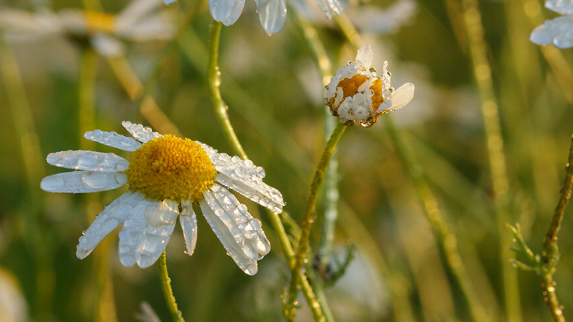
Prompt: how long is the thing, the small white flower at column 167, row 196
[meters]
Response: 0.022 m

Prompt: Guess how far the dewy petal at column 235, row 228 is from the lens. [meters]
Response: 0.108 m

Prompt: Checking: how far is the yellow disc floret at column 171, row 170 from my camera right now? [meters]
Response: 0.106 m

